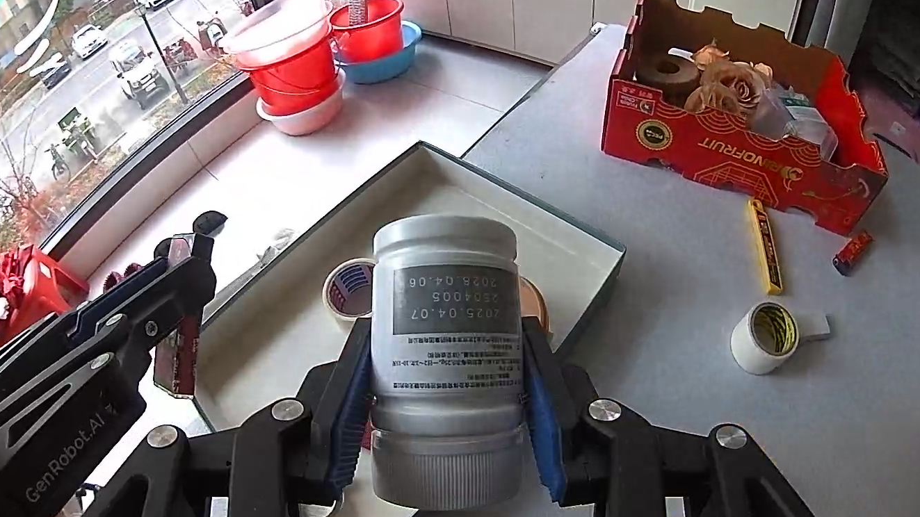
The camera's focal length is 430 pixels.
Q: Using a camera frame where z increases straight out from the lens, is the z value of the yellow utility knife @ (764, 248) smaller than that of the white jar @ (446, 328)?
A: No
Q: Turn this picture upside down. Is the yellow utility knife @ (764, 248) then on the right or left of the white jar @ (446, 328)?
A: Left
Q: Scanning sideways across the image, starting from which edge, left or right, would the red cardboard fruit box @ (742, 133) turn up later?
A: Left
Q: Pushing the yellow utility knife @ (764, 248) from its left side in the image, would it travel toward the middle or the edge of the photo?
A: The edge
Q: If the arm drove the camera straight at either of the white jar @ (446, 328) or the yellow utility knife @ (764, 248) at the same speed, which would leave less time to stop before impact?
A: The white jar
